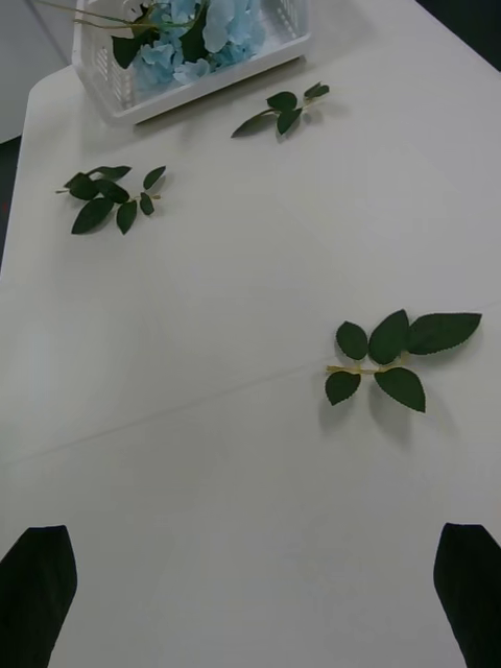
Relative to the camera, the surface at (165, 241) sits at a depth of 53.1 cm.
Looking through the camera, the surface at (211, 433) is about 38.2 cm away.
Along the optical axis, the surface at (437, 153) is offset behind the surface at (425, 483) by 16.0 cm.
